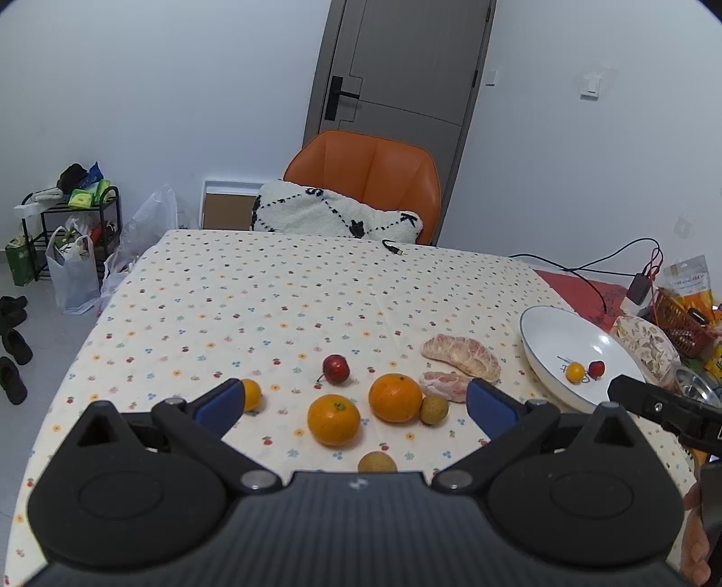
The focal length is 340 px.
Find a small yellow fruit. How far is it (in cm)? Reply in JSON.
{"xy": [254, 388], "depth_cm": 24.6}
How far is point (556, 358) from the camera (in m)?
0.39
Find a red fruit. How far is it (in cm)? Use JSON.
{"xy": [337, 371], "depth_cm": 28.6}
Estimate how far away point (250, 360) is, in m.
0.30
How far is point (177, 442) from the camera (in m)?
0.07
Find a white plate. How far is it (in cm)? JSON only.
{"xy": [557, 337], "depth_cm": 41.3}
